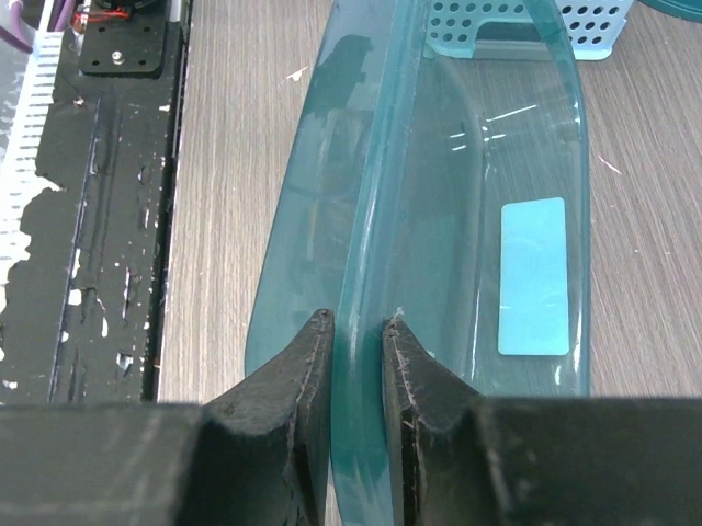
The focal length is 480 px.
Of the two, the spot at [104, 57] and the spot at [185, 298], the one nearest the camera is the spot at [185, 298].
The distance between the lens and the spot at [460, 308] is 0.34 m.
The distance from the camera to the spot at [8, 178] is 0.39 m.
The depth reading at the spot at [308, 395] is 0.08 m.
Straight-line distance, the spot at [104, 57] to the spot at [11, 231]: 0.18 m.
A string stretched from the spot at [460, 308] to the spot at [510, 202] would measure 0.10 m.
